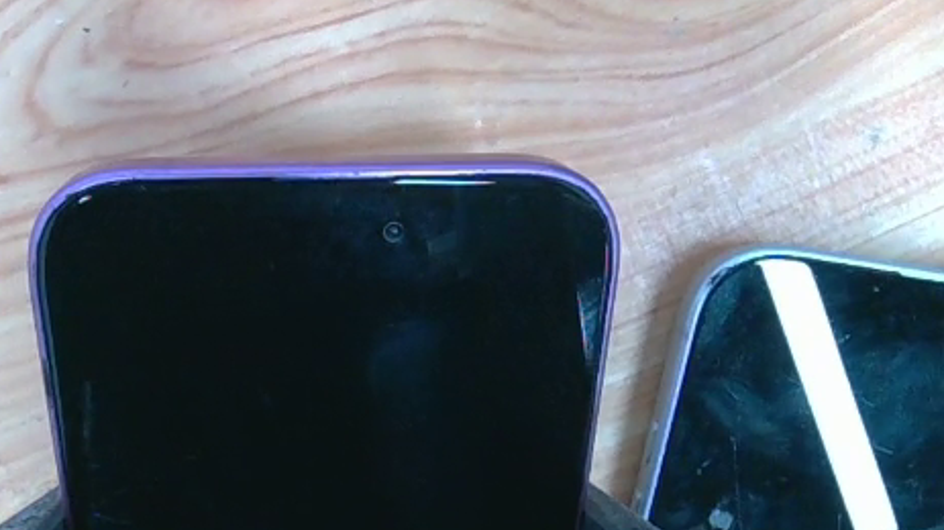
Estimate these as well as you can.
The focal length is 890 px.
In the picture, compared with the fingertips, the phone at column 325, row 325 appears higher.
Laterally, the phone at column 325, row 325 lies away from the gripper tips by 0.1 cm left.
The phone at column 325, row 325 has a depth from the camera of 11.0 cm.
